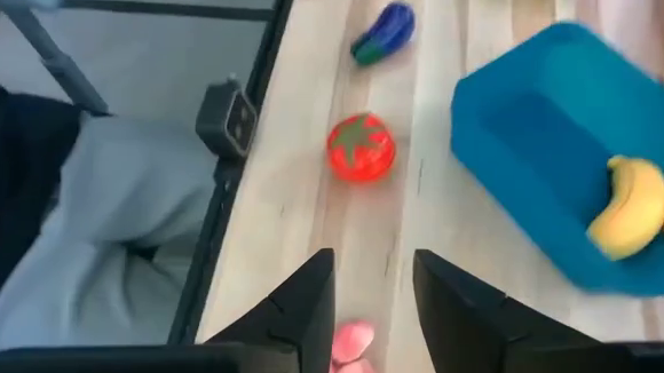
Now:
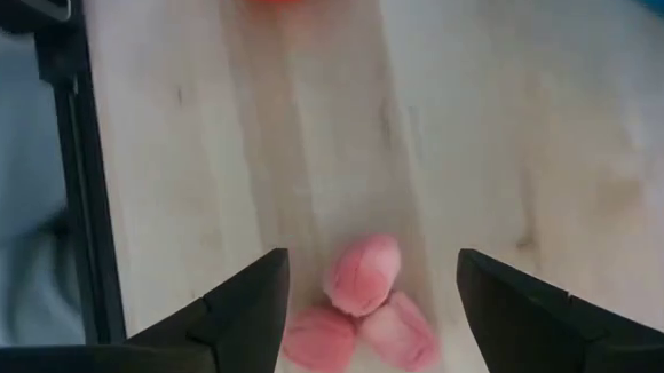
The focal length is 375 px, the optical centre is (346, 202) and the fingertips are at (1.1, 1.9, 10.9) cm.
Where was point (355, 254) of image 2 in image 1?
[349, 329]
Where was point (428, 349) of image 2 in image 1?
out of view
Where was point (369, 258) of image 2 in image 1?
[356, 332]
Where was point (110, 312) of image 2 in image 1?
[188, 333]
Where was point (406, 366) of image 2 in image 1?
out of view
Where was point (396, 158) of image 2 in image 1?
[387, 282]
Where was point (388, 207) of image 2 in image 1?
[375, 309]
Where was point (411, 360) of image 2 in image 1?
out of view
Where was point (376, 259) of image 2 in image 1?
[360, 333]
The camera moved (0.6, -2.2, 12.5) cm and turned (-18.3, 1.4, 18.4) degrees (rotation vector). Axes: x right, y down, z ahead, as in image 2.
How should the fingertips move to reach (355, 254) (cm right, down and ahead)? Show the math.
In image 1: (349, 329)
Lens distortion: small
Corrected for the turn = (349, 329) rotated by (18.3, -1.4, -18.4) degrees = (359, 201)
Disparity in y = 201 − 254 = -53 px
Pixels from centre = 201 − 202 = -1 px
Depth = (focal length × move down − pixels from centre × move ahead) ÷ disparity = (375 × (-2.2) − (-1) × 12.5) ÷ (-53) = (-825 − (-12.5)) ÷ (-53) = -812.5 ÷ (-53) = 15.3 cm
Right of the camera = (x − centre x) × depth ÷ focal length = (355 − 346) × 15.3 ÷ 375 = 0.4 cm
Down from the camera = (y − centre y) × depth ÷ focal length = (254 − 202) × 15.3 ÷ 375 = 2.1 cm
Offset = (right, down, depth) − fingertips = (0.4, 2.1, 15.3) − (1.1, 1.9, 10.9) = (-0.7, 0.2, 4.4) cm
Would the fingertips close on that exact spot? no
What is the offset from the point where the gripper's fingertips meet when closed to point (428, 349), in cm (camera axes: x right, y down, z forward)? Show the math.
In image 1: out of view, so can't triangulate
Depth by eye ≈ 14.1 cm
Right of the camera = (x − centre x) × depth ÷ focal length = (428 − 346) × 14.1 ÷ 375 = 3.1 cm
Down from the camera = (y − centre y) × depth ÷ focal length = (349 − 202) × 14.1 ÷ 375 = 5.5 cm
Offset = (right, down, depth) − fingertips = (3.1, 5.5, 14.1) − (1.1, 1.9, 10.9) = (2.0, 3.6, 3.2) cm
Would the fingertips close on that exact spot? no
